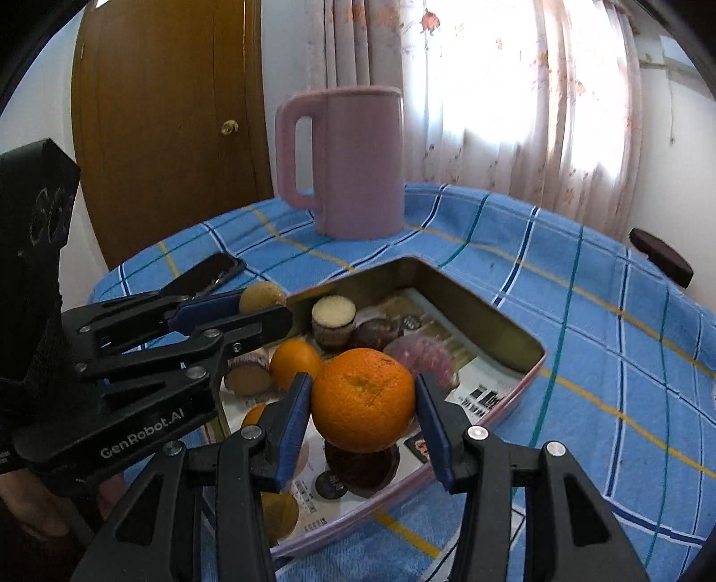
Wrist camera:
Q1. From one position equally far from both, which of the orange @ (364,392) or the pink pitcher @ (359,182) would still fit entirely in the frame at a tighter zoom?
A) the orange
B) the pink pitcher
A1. A

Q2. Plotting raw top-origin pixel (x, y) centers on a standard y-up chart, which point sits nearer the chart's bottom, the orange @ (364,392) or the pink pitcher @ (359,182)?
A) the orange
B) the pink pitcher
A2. B

